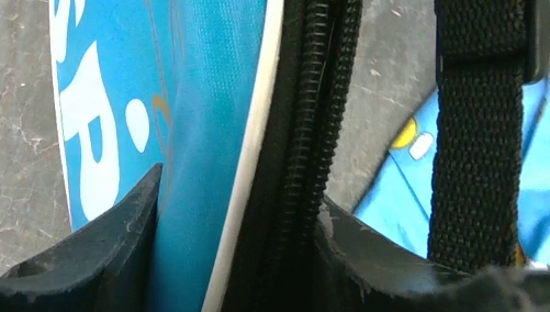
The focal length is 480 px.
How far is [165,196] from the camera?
0.106m

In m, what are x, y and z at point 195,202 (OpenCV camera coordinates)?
(-0.016, 0.009, 0.095)

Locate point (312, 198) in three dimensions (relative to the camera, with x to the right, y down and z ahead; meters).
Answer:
(0.007, 0.008, 0.094)

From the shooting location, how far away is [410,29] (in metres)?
0.286

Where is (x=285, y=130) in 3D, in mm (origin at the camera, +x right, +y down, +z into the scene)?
(2, -5, 88)

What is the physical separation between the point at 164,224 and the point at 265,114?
36mm

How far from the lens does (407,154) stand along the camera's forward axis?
270 millimetres

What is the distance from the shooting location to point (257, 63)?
0.084 m

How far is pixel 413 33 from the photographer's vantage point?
286mm

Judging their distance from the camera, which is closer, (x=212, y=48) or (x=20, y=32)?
(x=212, y=48)

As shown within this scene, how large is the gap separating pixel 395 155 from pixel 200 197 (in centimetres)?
19.6

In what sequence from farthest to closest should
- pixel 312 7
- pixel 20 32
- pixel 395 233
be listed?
pixel 20 32, pixel 395 233, pixel 312 7

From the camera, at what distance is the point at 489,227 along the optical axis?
9.9 centimetres

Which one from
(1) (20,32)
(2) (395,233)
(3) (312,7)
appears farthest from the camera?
(1) (20,32)

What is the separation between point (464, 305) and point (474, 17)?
0.072 meters

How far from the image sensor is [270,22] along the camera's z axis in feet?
0.271

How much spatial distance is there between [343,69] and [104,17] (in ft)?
0.414

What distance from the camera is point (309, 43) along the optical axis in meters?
0.085

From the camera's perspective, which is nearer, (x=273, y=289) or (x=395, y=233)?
(x=273, y=289)

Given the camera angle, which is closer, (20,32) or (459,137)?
(459,137)

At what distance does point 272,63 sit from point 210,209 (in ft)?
0.100

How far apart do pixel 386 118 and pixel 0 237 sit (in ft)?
0.802

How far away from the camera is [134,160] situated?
173 mm
